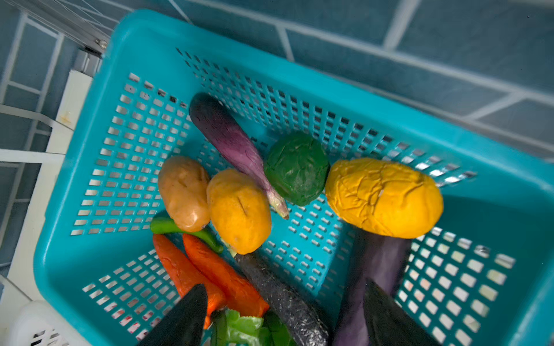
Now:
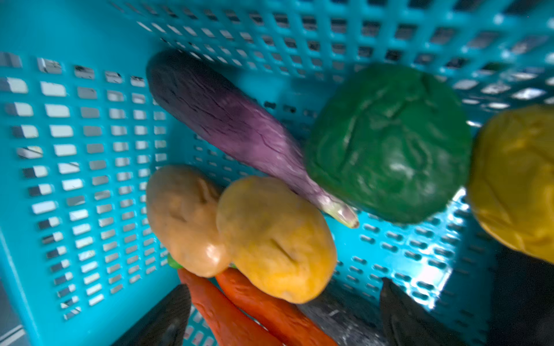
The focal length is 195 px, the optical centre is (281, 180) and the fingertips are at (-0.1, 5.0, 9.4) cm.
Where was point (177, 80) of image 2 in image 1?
[209, 111]
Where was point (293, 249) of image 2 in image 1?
[247, 207]
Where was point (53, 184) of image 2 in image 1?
[117, 141]
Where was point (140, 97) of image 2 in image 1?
[181, 113]
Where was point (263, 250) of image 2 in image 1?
[232, 201]
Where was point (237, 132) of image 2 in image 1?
[233, 145]
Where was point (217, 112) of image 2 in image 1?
[225, 132]
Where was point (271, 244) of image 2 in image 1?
[237, 199]
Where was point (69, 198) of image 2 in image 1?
[120, 152]
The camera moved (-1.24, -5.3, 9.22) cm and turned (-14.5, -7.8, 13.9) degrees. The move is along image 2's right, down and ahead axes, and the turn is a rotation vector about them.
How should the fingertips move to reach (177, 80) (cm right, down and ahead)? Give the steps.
In image 1: (209, 111)
Lens distortion: small
With the camera's turn undone = (209, 111) rotated by (14.5, 7.8, -13.9) degrees = (210, 73)
Disparity in x = 210 − 177 = 33 px
Pixels from centre = 210 − 281 = -71 px
Depth = (focal length × move right − pixels from centre × move ahead) ÷ disparity = (195 × (-1.24) − (-71) × 9.22) ÷ 33 = (-241.8 − (-654.62)) ÷ 33 = 412.82 ÷ 33 = 12.5 cm
Right of the camera ≈ -6.7 cm
Down from the camera ≈ -6.0 cm
Offset = (right, down, depth) − fingertips = (-6.7, -6.0, 12.5) − (-0.1, 5.0, 9.4) = (-6.6, -11.0, 3.1) cm
Would closing now pinch that exact spot? no
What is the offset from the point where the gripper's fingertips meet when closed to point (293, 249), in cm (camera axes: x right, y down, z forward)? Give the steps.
In image 1: (247, 207)
Lens distortion: small
With the camera's turn undone = (247, 207) rotated by (14.5, 7.8, -13.9) degrees = (275, 162)
Disparity in y = 162 − 249 = -87 px
Pixels from centre = 162 − 180 = -18 px
Depth = (focal length × move down − pixels from centre × move ahead) ÷ disparity = (195 × (-5.3) − (-18) × 9.22) ÷ (-87) = (-1033.5 − (-165.96)) ÷ (-87) = -867.54 ÷ (-87) = 10.0 cm
Right of the camera ≈ 0.6 cm
Down from the camera ≈ 3.3 cm
Offset = (right, down, depth) − fingertips = (0.6, 3.3, 10.0) − (-0.1, 5.0, 9.4) = (0.7, -1.7, 0.6) cm
Would closing now pinch that exact spot? maybe
